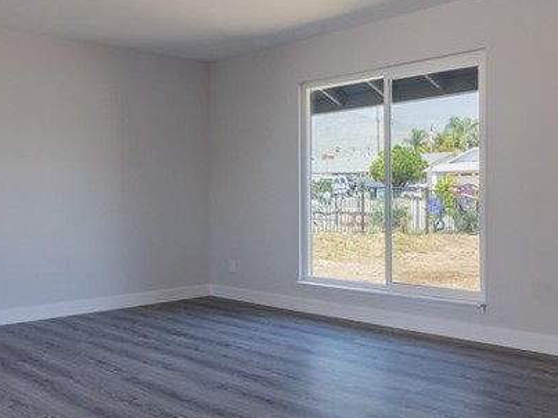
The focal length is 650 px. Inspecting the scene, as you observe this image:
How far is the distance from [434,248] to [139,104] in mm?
3248

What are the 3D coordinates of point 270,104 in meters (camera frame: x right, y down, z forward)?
(-0.10, -1.04, 6.51)

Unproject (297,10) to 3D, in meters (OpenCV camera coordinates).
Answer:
(0.13, -1.57, 5.17)

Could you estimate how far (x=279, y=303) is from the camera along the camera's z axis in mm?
6413

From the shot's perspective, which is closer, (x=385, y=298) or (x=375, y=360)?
(x=375, y=360)

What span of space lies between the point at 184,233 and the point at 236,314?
135cm

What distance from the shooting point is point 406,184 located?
551cm

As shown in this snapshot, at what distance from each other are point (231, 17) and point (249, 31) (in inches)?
20.1

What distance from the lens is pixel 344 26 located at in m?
5.72

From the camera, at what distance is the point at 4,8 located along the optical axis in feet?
16.3

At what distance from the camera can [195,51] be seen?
21.8ft

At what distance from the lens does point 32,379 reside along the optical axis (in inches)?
151

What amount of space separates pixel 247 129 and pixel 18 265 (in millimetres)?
2624

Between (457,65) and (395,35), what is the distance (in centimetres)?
64

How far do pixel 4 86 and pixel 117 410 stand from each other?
3428 mm

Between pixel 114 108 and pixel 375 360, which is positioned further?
pixel 114 108

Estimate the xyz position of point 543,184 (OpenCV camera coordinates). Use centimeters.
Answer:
(182, -16, 456)

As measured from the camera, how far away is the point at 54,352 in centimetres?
453

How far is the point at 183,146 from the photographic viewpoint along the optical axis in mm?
6938

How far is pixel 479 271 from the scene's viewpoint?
4924mm
